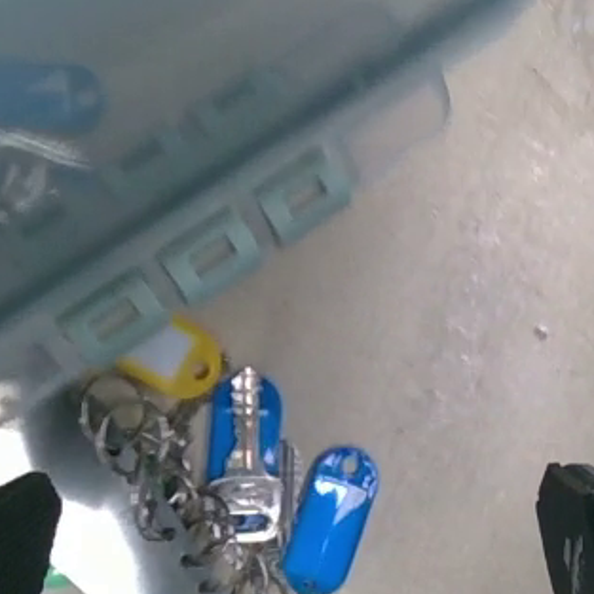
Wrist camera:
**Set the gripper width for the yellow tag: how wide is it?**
roughly 2.4 centimeters

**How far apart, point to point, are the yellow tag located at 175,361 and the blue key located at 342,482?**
roughly 6.5 centimeters

